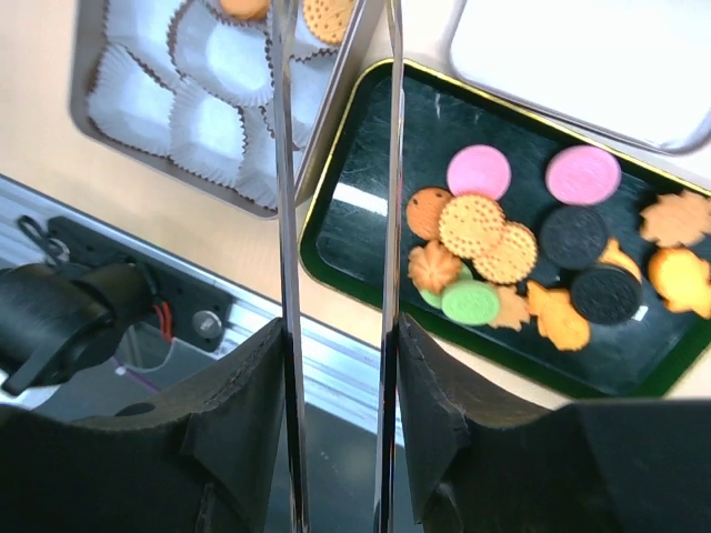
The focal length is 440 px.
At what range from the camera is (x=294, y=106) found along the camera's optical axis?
0.321m

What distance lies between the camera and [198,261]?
40.7 cm

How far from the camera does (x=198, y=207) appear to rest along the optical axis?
387 millimetres

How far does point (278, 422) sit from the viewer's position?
0.116 meters

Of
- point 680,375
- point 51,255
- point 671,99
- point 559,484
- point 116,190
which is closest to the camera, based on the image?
point 559,484

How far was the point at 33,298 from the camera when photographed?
1.004 feet

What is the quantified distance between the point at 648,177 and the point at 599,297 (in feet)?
0.289

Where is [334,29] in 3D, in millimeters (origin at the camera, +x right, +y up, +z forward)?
(-15, 163, 296)

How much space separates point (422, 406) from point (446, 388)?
11mm

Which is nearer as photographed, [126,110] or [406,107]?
[406,107]

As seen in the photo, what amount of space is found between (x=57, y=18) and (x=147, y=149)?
132 mm

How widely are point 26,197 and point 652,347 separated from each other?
57.4cm

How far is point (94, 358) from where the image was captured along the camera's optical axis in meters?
0.341

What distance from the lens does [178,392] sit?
0.281 ft

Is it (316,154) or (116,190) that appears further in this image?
(116,190)

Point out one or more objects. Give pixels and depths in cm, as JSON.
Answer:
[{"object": "cookies", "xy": [473, 221], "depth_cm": 31.7}]

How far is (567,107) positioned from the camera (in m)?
0.298

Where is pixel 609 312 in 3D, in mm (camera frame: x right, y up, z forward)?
(178, -30, 308)
